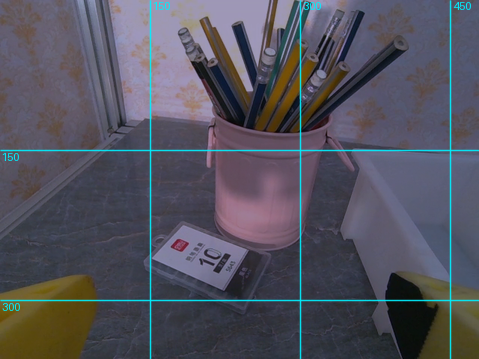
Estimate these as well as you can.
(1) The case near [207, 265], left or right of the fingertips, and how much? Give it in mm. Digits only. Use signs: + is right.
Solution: -25
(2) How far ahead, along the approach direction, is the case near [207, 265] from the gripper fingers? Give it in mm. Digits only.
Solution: 109
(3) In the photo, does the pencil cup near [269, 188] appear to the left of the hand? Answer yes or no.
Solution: No.
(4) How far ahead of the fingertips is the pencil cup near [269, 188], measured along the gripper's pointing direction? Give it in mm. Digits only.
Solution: 133
